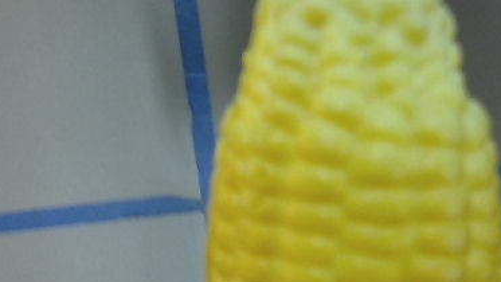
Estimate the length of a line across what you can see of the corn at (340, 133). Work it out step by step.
Physical span ≈ 4.6 cm
Edge pixels: (222, 133), (489, 133)
Apparent span = 489 − 222 = 267 px
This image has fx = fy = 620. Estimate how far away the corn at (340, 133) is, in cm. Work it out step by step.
Distance from the camera = focal length × physical span / apparent span = 620 × 4.6 / 267 = 10.7 cm
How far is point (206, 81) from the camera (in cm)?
27.8
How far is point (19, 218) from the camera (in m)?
0.29
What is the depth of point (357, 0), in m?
0.10
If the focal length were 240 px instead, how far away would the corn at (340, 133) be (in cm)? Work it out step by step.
Distance from the camera = focal length × physical span / apparent span = 240 × 4.6 / 267 = 4.1 cm
